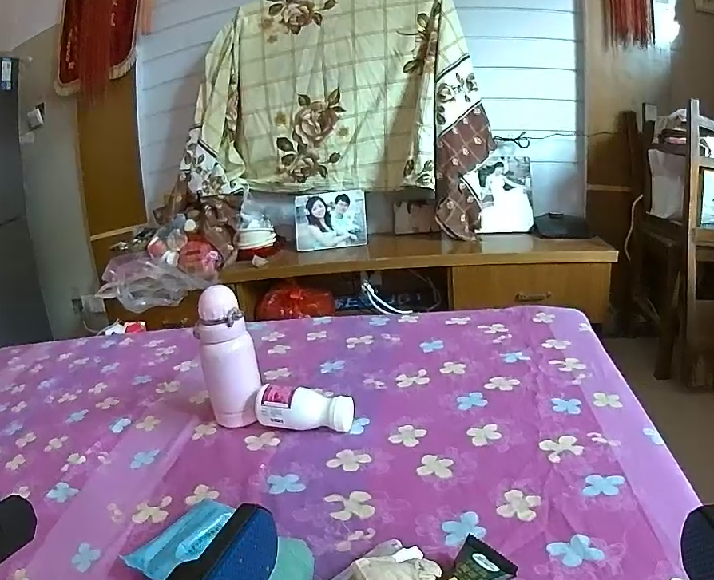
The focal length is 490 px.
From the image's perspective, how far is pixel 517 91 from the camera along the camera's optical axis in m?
1.63

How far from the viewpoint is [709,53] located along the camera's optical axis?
142.7 cm

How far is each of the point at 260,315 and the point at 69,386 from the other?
94.1 centimetres

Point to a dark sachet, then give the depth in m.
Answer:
(480, 572), 0.293 m

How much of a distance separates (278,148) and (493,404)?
4.612 feet

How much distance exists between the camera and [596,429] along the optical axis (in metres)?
0.47

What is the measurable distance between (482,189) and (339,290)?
626 mm

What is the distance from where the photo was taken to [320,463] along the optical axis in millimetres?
486

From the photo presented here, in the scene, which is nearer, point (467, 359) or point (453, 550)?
point (453, 550)

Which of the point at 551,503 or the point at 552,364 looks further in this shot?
the point at 552,364

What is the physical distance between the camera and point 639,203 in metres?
1.56

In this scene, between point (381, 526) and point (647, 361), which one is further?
point (647, 361)

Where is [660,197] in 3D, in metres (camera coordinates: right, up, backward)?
(0.993, 0.353, -1.417)

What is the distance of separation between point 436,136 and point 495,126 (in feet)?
1.06

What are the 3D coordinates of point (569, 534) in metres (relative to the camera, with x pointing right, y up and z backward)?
(0.166, -0.196, -0.333)

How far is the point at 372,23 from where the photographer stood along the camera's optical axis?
1526mm

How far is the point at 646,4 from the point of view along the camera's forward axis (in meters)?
1.41

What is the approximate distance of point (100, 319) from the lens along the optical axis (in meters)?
2.12
